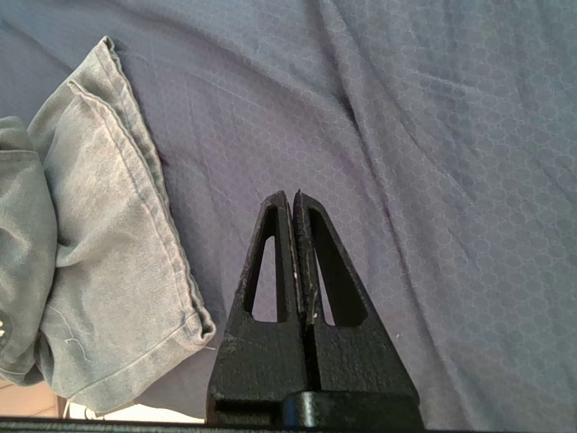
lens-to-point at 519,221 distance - 23 centimetres
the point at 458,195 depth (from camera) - 24 centimetres
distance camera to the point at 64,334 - 37 centimetres
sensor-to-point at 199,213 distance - 32 centimetres
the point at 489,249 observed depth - 23 centimetres
